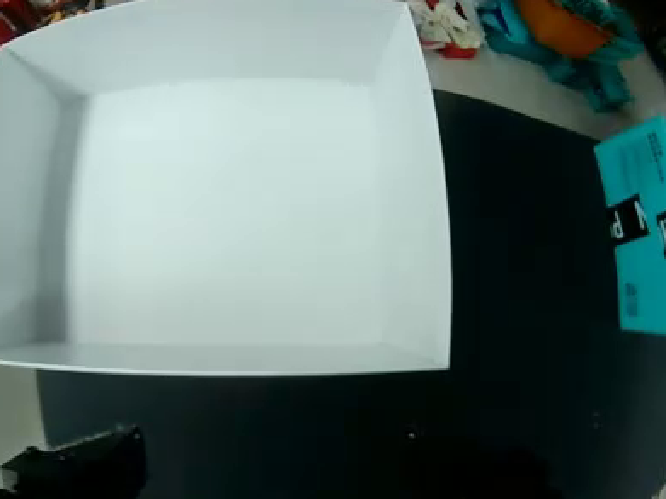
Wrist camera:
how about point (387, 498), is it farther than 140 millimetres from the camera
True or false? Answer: True.
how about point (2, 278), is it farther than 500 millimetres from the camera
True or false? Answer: False.
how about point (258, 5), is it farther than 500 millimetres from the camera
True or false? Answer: False.
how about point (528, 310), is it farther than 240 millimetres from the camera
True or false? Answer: True.
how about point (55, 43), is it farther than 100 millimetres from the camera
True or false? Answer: True.
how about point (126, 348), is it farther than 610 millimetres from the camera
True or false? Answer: False.
